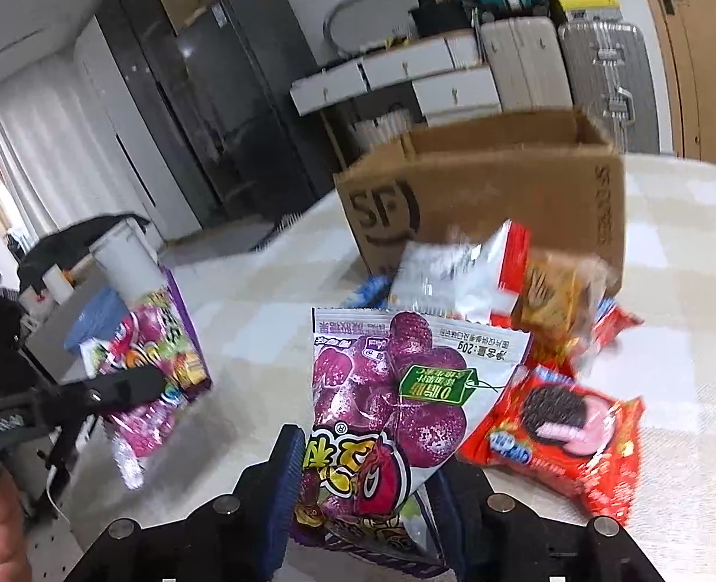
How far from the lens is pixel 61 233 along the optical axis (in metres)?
1.590

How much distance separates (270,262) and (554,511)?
0.442 metres

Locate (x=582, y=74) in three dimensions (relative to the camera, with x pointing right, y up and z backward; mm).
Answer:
(947, 991, -1146)

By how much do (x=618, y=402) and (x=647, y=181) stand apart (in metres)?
0.403

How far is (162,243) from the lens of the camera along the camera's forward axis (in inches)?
141.48

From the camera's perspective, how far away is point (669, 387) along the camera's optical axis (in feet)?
0.508

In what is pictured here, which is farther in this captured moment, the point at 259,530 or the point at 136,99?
the point at 136,99

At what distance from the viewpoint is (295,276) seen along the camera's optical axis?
42.6 cm

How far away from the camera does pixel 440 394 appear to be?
0.096 metres

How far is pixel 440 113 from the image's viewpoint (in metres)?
1.643

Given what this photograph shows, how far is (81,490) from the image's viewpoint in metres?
0.246

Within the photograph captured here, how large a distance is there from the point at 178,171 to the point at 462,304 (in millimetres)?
3419

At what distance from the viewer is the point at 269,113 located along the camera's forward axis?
2070 mm

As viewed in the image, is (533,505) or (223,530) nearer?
(223,530)

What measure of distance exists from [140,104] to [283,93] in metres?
1.587

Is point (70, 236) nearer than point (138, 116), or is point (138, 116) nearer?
point (70, 236)

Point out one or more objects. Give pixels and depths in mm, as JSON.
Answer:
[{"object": "brown cardboard box", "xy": [491, 199], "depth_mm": 241}, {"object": "similar purple sweet-potato packet", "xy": [378, 404], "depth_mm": 104}]

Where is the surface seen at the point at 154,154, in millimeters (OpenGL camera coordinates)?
(-1887, 1361, -2869)
